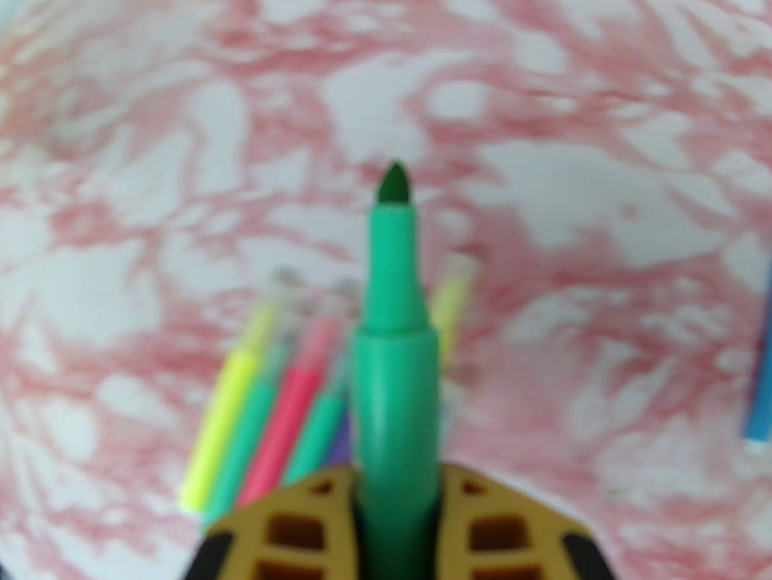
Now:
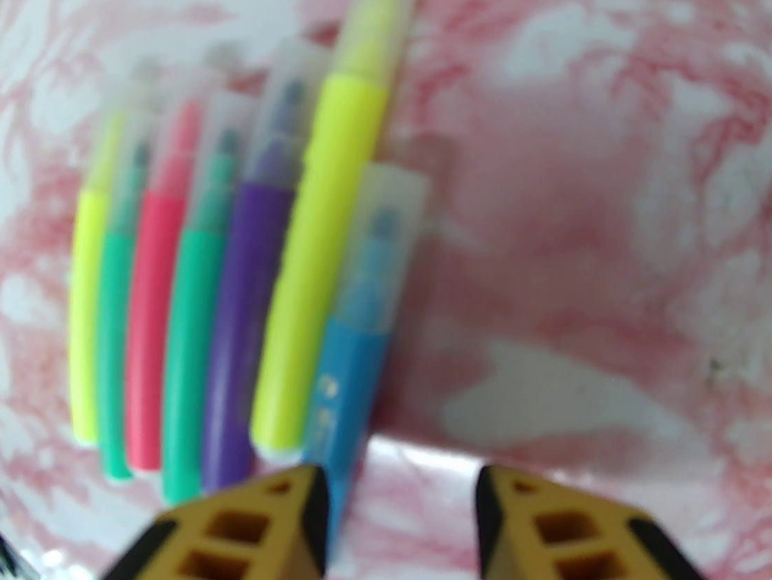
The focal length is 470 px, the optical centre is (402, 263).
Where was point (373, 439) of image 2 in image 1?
hidden
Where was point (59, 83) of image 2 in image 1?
[196, 248]
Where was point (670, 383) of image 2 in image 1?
[584, 500]
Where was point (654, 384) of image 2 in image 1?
[574, 500]
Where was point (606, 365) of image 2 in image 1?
[548, 489]
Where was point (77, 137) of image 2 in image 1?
[218, 301]
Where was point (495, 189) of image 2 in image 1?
[499, 396]
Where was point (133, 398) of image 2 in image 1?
[255, 487]
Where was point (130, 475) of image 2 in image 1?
hidden
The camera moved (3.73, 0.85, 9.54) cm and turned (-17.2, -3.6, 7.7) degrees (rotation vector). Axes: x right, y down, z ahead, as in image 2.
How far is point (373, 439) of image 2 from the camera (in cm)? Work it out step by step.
In image 1: hidden, so can't triangulate
Depth ≈ 11.8 cm
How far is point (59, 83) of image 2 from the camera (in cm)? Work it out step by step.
In image 1: (196, 248)
Lens distortion: too large to triangulate
Depth ≈ 13.4 cm
